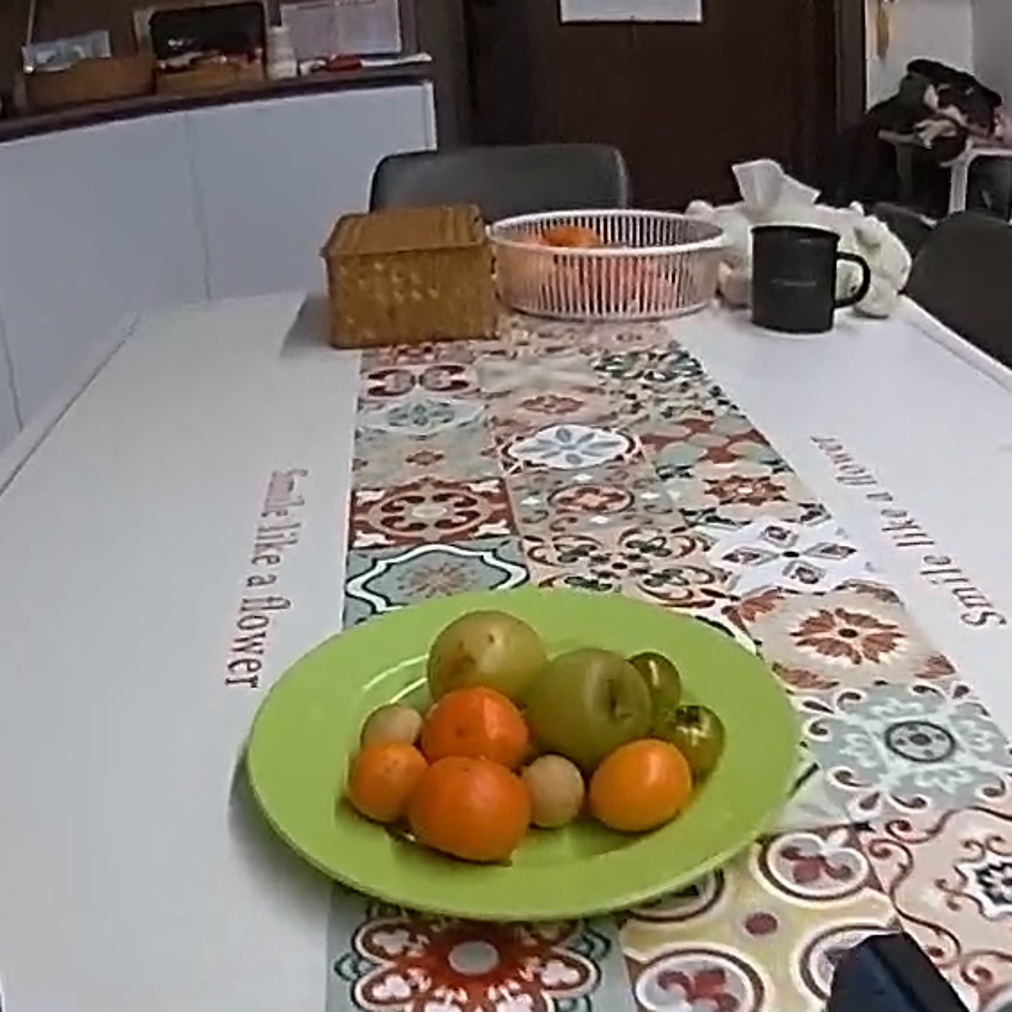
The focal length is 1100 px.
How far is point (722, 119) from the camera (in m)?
2.309
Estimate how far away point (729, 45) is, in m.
2.216
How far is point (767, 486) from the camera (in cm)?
67.8
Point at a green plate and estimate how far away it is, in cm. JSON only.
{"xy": [570, 874], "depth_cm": 37.2}
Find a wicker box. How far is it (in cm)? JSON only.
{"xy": [411, 276], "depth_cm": 99.0}
